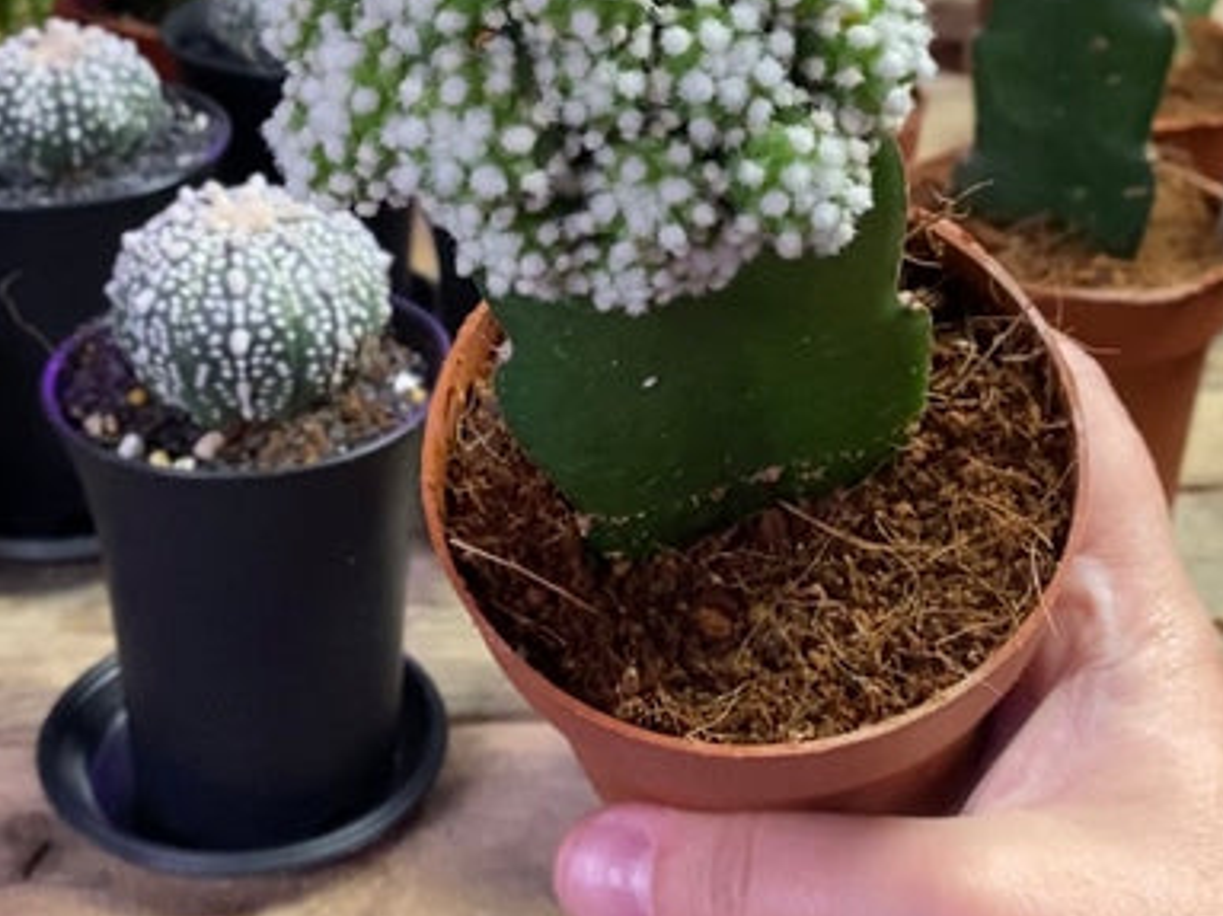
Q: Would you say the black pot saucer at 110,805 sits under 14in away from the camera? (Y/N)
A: N
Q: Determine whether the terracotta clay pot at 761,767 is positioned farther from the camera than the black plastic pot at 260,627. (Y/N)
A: N
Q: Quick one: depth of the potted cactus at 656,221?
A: about 16.2in
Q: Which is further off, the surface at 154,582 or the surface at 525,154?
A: the surface at 154,582
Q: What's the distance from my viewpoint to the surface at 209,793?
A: about 22.7in
